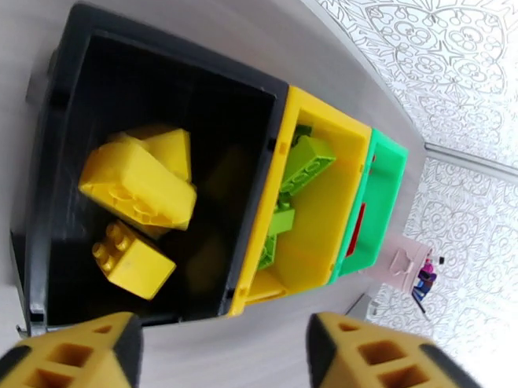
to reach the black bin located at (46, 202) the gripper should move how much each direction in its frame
left 6.1 centimeters / up 2.7 centimeters / forward 3.2 centimeters
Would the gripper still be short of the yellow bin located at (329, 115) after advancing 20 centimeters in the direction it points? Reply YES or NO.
NO
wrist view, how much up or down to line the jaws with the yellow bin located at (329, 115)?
up 2.5 centimeters
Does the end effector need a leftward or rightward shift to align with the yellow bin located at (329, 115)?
right
